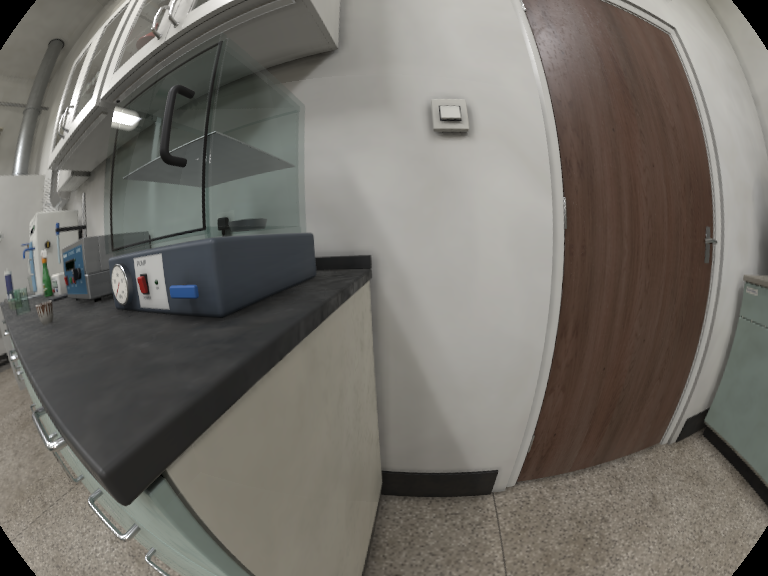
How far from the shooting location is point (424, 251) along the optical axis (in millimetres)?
681

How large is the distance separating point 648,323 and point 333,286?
1056 millimetres

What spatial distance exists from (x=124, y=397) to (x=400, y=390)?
2.405ft

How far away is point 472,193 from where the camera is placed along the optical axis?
2.078ft

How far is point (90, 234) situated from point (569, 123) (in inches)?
91.08

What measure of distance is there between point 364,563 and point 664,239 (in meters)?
1.448

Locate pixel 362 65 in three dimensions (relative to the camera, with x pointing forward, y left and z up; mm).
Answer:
(594, 61, 635)

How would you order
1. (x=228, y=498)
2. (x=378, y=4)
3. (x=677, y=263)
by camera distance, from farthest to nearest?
(x=677, y=263), (x=378, y=4), (x=228, y=498)

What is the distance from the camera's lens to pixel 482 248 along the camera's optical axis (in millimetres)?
658

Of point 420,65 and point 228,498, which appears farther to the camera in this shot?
point 420,65

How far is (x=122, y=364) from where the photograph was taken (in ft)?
0.505

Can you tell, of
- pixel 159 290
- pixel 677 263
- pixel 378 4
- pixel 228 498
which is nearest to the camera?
pixel 228 498

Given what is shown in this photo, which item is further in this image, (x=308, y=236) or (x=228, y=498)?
(x=308, y=236)

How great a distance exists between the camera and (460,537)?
0.638 m

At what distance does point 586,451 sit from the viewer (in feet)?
2.522

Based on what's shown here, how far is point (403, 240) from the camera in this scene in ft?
2.241

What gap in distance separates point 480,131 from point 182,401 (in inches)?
30.15

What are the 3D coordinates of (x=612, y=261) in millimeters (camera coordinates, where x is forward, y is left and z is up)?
(632, -707, 82)

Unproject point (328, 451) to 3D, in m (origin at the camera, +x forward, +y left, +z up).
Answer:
(0.357, 0.085, -0.249)

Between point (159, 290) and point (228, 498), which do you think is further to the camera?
point (159, 290)

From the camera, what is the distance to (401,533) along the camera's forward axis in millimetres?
684

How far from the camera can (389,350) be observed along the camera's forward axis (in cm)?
74.9

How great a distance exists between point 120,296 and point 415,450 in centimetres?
92.6
